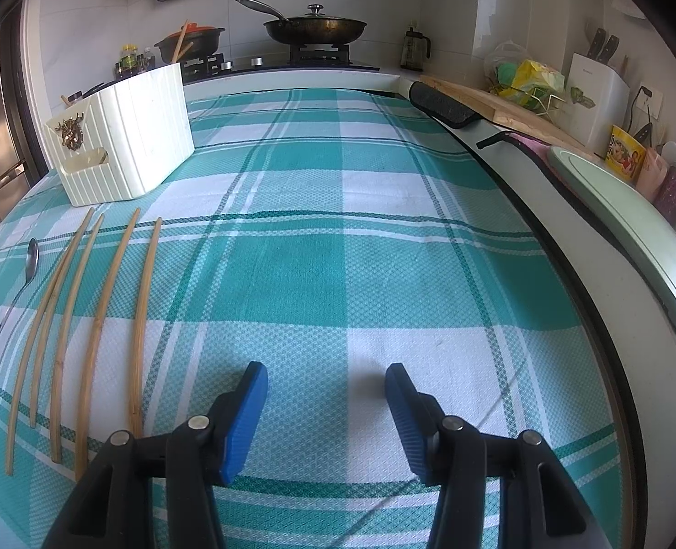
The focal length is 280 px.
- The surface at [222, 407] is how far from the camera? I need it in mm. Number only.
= 79
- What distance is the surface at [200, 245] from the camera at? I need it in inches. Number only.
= 7
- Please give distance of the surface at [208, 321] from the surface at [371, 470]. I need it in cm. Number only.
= 11
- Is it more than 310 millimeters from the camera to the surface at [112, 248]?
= No
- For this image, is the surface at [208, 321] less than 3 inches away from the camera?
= No
